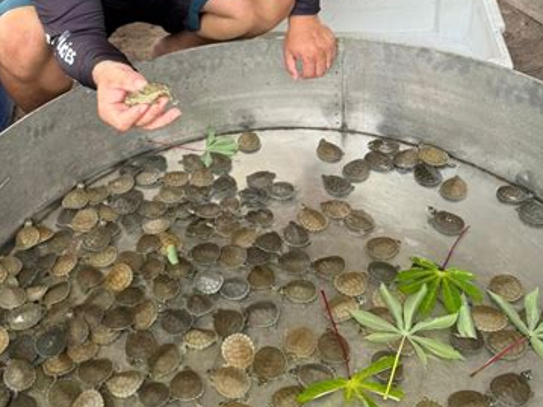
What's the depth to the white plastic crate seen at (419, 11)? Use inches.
93.4 in
